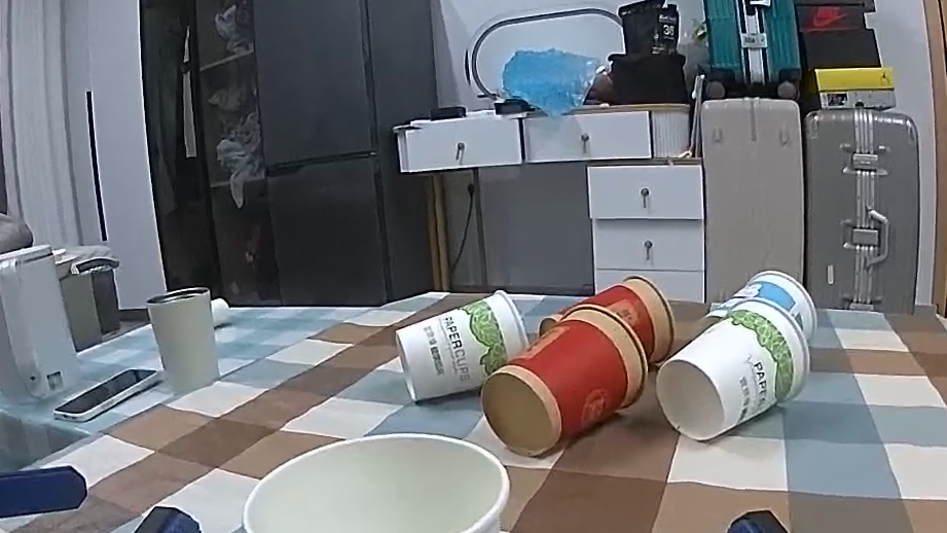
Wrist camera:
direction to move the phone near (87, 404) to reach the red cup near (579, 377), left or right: right
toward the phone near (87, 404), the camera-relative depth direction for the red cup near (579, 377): farther
